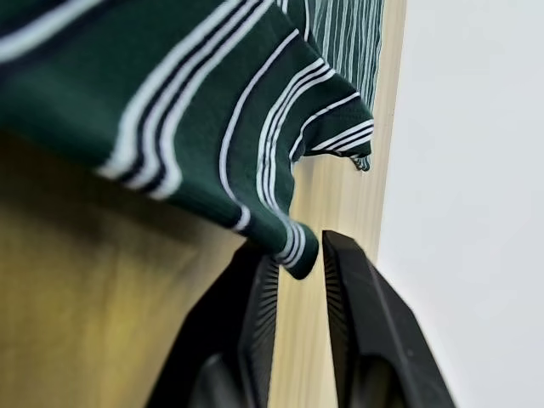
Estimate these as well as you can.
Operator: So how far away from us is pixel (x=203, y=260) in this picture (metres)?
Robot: Somewhere near 0.109 meters.
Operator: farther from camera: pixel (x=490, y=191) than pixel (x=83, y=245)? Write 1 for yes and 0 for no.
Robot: 1
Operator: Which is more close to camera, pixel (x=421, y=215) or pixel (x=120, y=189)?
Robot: That would be pixel (x=120, y=189).
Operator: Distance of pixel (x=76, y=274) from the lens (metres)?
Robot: Pixel (x=76, y=274) sits about 0.070 meters away.
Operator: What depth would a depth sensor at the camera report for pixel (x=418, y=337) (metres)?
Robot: It's roughly 0.059 meters from the lens.
